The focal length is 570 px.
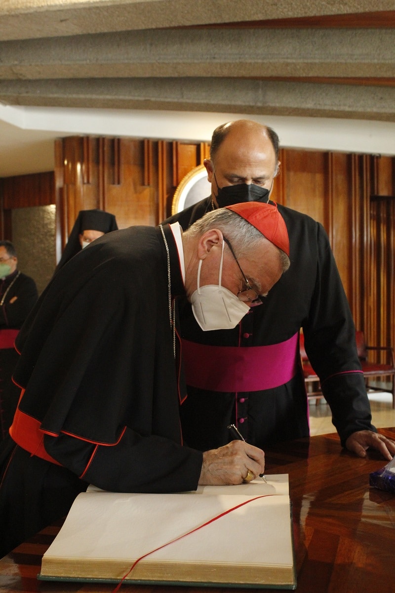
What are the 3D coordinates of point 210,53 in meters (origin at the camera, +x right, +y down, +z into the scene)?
(0.12, -2.20, 5.18)

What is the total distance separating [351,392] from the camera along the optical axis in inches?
79.7

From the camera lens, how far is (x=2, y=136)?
24.2 ft

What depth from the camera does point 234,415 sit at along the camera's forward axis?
2121 millimetres

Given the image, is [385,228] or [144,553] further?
[385,228]

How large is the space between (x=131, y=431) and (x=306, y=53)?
4625 mm

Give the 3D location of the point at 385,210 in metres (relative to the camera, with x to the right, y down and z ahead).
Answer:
(2.78, -1.27, 8.47)

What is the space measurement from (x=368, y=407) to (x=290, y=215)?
2.81 feet

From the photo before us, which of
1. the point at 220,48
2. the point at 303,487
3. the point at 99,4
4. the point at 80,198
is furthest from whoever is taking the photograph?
the point at 80,198

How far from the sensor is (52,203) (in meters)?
9.98

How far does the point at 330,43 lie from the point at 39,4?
8.13 ft

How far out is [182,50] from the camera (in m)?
5.18

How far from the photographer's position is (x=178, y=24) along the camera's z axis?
177 inches

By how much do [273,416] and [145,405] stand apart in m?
0.90

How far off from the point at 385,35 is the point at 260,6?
152 cm

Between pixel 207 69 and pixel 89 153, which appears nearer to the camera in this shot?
pixel 207 69

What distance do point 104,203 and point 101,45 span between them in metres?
2.33

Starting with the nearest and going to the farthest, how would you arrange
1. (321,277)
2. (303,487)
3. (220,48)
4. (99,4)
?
(303,487)
(321,277)
(99,4)
(220,48)

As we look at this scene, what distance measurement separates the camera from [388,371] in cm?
739

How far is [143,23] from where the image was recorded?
14.8ft

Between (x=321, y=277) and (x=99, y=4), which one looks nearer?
(x=321, y=277)

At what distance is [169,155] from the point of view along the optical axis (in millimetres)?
7465

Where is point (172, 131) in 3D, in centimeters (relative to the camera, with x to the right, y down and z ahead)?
(-32, -210, 729)
